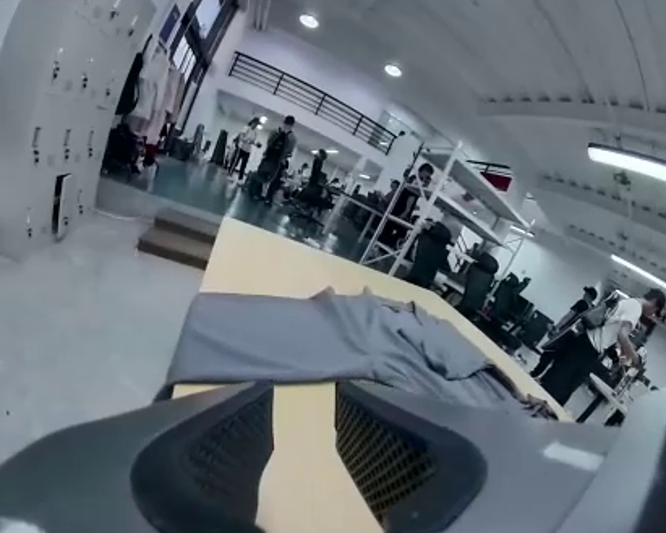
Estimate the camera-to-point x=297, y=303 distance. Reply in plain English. It's roughly 413 millimetres from the lens.
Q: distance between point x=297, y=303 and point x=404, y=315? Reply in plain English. It comes to 348 millimetres.
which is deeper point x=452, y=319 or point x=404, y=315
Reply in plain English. Point x=452, y=319 is further.
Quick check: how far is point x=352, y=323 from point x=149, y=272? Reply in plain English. I'd say 1603 millimetres.
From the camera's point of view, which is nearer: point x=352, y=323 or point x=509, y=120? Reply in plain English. Should be point x=352, y=323.
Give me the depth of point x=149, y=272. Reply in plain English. The camera is 1397 millimetres from point x=149, y=272.
